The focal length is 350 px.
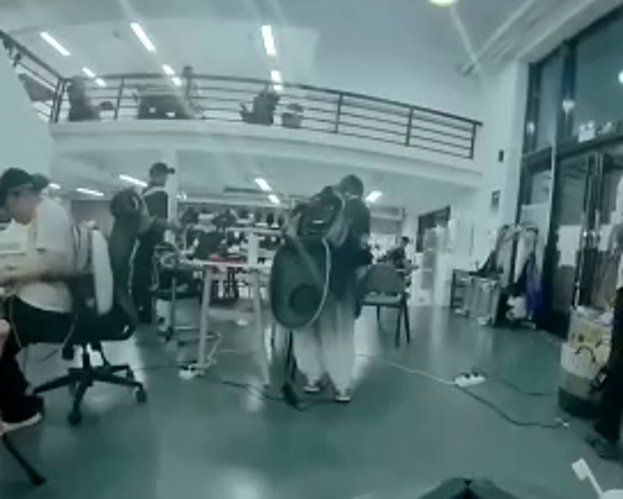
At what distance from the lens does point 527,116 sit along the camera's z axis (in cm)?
471.9

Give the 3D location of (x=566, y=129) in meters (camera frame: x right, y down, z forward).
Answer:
(3.262, -1.823, 3.828)

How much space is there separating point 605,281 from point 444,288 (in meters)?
3.273

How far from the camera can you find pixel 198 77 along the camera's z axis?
6.153 m

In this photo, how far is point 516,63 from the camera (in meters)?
4.764

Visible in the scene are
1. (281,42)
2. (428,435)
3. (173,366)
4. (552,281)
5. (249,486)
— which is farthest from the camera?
(281,42)

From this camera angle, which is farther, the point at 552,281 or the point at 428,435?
the point at 552,281

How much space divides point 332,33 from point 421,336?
5542 mm

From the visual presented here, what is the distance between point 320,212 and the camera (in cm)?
196.9

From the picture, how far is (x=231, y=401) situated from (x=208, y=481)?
730mm

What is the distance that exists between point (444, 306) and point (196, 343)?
4.129 metres

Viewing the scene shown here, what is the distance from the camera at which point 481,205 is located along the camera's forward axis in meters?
5.388

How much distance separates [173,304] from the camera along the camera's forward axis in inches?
119.87

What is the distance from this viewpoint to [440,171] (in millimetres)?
5692

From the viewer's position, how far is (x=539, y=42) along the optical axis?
415.3cm

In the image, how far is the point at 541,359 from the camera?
258.8 cm

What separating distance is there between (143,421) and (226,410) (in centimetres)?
42.0

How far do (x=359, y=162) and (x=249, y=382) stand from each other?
14.282ft

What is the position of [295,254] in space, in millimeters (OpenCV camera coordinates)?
(-84, 23, 1899)

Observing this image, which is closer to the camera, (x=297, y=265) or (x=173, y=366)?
(x=297, y=265)

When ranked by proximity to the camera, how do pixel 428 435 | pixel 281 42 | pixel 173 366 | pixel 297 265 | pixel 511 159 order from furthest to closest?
pixel 281 42, pixel 511 159, pixel 173 366, pixel 297 265, pixel 428 435

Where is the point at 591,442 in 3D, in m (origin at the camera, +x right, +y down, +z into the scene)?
(1.284, 0.931, 1.113)
